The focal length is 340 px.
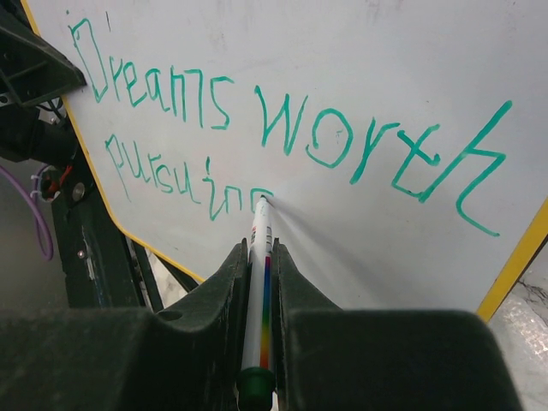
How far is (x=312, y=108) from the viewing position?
15.4 centimetres

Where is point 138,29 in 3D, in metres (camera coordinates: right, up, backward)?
(-0.080, 0.103, -0.192)

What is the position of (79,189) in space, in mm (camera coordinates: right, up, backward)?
(-307, 28, -519)

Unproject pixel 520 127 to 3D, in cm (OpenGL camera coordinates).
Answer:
(8.2, 2.7, -11.2)

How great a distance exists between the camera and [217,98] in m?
0.185

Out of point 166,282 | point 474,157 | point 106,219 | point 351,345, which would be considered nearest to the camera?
point 351,345

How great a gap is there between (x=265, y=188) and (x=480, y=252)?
11.5 centimetres

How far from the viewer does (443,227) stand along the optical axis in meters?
0.147

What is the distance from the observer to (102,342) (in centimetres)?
3.3

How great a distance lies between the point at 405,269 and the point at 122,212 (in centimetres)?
29.4

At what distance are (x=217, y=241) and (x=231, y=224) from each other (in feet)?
0.105

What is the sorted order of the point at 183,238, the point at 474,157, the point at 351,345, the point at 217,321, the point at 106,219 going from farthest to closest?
the point at 106,219 > the point at 183,238 > the point at 474,157 > the point at 217,321 > the point at 351,345

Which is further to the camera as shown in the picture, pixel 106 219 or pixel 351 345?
pixel 106 219

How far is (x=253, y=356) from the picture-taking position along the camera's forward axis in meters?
0.086

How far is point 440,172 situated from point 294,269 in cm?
7.3

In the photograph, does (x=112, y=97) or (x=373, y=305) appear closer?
(x=373, y=305)

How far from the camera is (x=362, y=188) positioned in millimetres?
161

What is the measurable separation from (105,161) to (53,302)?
310 millimetres

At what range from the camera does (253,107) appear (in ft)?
0.570

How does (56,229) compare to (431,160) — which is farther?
(56,229)

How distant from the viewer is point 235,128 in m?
0.190

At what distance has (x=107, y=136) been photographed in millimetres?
284

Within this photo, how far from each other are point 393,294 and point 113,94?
0.765 feet
